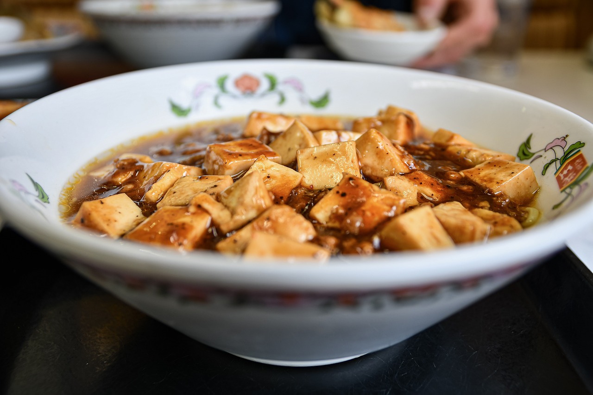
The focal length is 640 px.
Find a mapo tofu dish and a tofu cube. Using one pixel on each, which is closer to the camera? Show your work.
Mapo tofu dish: pixel (306, 187), depth ≈ 25.9 cm
Tofu cube: pixel (270, 225), depth ≈ 21.4 cm
Compare the depths: 21.4 < 25.9
Closer to the camera: tofu cube
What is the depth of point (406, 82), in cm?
34.4
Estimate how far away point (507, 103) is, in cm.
30.2
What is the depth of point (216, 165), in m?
0.272
